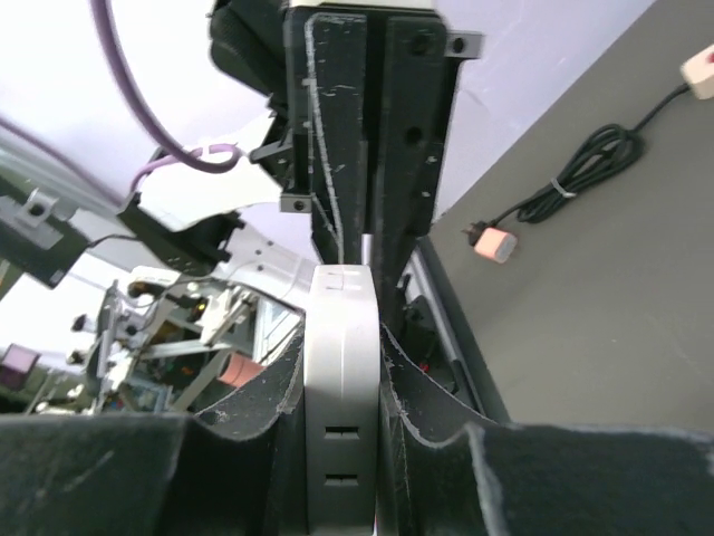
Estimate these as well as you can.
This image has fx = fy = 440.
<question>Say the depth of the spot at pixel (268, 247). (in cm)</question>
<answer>54.9 cm</answer>
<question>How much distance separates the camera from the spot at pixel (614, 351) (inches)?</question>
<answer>17.5 in</answer>
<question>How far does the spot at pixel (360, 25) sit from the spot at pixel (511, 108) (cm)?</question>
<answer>70.7 cm</answer>
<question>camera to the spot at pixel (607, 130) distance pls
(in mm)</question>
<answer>566 mm</answer>
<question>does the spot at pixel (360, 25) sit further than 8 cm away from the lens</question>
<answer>yes</answer>
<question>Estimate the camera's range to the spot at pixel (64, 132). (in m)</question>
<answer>0.722 m</answer>
